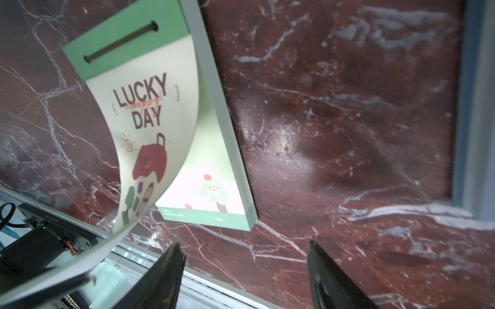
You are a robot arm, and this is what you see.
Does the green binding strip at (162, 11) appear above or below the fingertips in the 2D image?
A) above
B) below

A) above

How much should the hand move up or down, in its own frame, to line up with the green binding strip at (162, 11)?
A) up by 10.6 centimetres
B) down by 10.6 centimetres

A) up by 10.6 centimetres

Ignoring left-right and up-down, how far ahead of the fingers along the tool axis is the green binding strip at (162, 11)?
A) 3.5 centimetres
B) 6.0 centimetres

A) 3.5 centimetres

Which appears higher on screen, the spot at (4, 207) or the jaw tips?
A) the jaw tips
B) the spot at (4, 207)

B) the spot at (4, 207)

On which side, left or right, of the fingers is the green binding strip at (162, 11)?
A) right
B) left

B) left

